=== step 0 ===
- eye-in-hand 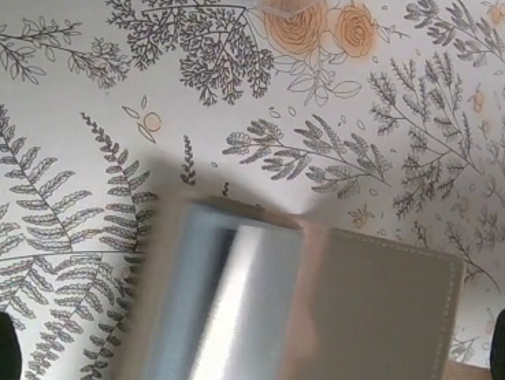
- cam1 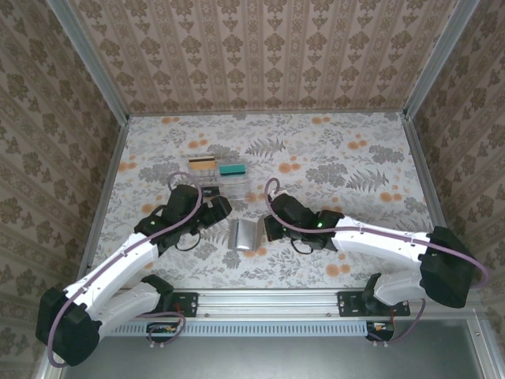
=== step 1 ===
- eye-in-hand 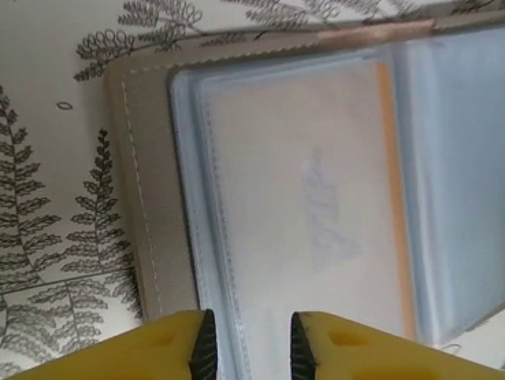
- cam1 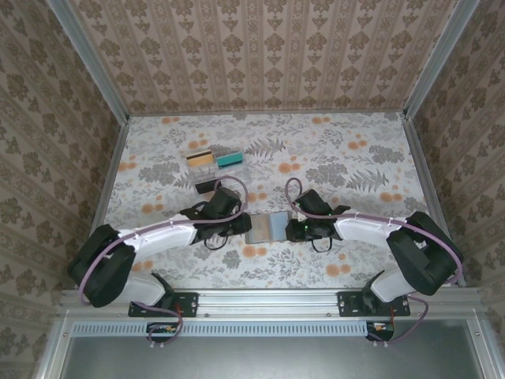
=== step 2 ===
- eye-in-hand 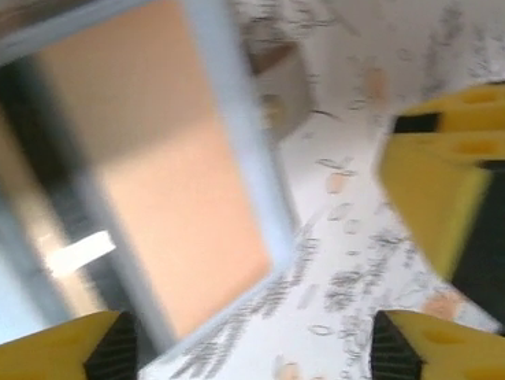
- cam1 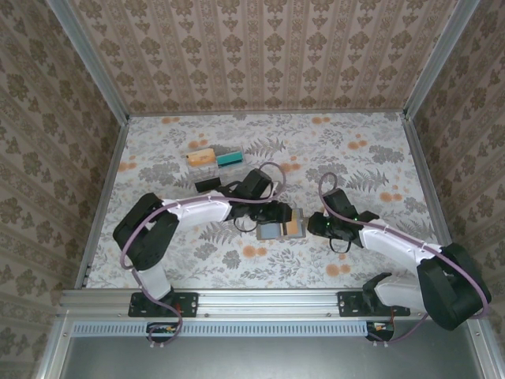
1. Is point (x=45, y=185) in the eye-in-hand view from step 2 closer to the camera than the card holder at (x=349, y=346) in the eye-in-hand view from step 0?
Yep.
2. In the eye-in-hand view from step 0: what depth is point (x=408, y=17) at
Around 29.6 cm.
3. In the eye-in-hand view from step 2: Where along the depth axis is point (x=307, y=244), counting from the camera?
Around 19.9 cm.
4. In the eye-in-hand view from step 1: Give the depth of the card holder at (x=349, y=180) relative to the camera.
Around 14.4 cm.
